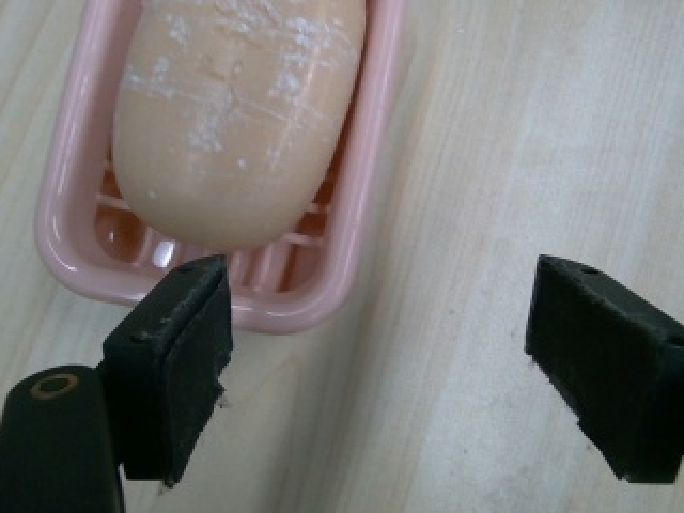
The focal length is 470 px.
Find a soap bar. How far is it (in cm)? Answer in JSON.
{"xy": [238, 86], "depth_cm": 11.0}
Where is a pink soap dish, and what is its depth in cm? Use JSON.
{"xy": [107, 255], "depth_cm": 13.1}
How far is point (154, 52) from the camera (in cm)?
11.2
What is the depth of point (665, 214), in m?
0.155
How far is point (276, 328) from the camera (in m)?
0.120
